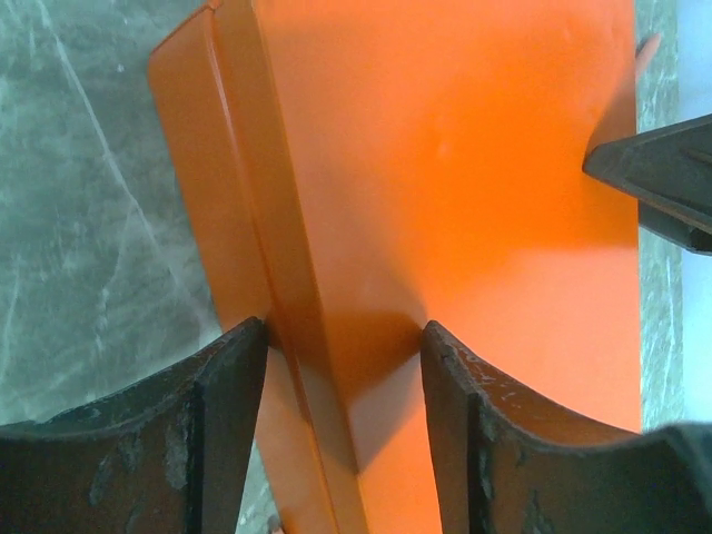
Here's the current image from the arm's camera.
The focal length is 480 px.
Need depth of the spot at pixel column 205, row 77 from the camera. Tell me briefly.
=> In camera coordinates, the spot at pixel column 205, row 77 has a depth of 12.7 centimetres.
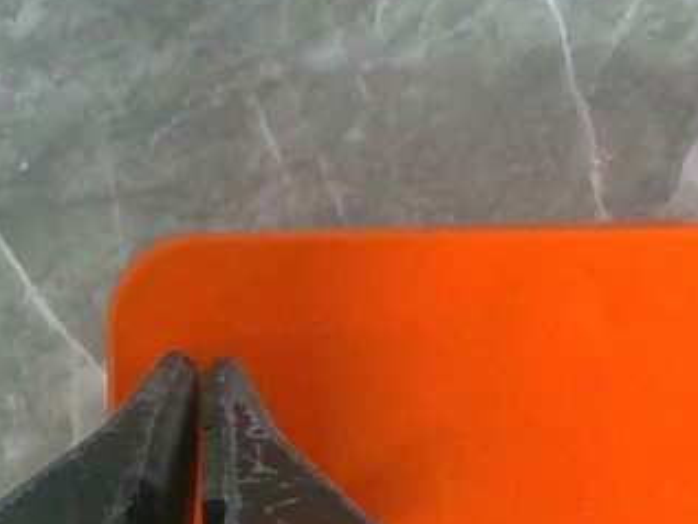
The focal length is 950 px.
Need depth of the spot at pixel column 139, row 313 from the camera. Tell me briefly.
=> In camera coordinates, the spot at pixel column 139, row 313 has a depth of 15.2 centimetres.
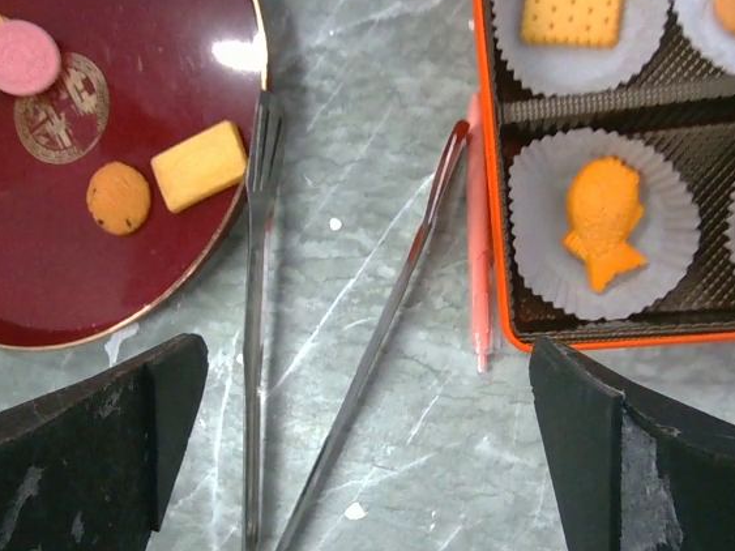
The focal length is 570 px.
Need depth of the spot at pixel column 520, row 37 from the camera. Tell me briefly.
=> In camera coordinates, the spot at pixel column 520, row 37 has a depth of 28.6 centimetres.
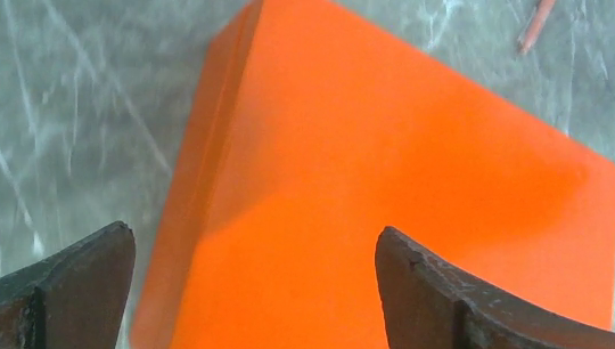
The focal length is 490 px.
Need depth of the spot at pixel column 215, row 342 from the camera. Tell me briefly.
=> In camera coordinates, the spot at pixel column 215, row 342 has a depth of 20.9 centimetres.
